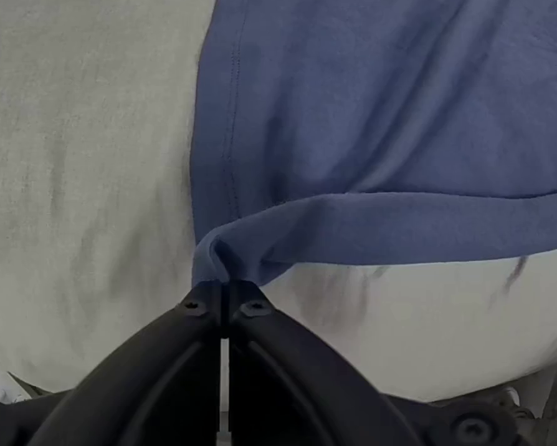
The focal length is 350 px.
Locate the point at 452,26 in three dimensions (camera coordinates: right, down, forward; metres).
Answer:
(0.120, -0.118, 0.191)

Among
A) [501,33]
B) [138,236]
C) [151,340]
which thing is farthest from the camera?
[501,33]

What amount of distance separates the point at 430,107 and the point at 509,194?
66mm

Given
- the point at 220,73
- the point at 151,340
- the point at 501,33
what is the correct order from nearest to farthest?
the point at 151,340 → the point at 220,73 → the point at 501,33

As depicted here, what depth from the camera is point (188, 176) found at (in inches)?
5.94

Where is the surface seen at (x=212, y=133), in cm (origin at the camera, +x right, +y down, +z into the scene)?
(-3.0, -4.0, 15.5)

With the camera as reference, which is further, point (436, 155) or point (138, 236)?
point (436, 155)

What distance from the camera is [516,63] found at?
0.19 m

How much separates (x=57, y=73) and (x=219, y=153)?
107mm

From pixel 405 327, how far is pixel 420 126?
0.324ft

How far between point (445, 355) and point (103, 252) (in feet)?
0.56

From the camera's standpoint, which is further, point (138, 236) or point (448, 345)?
point (448, 345)

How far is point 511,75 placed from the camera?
187 millimetres

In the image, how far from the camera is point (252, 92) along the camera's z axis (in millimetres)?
161

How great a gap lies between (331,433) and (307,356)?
22 mm

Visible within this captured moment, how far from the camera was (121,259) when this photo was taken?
0.14m

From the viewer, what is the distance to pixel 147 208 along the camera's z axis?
0.15 meters

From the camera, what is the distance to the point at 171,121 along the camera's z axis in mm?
155

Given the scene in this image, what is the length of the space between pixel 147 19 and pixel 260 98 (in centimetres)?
9.1

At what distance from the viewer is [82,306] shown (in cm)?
13.9

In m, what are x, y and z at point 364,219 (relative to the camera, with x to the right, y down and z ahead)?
(0.037, 0.000, 0.152)

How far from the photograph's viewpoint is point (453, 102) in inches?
6.97

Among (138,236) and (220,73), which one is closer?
(138,236)
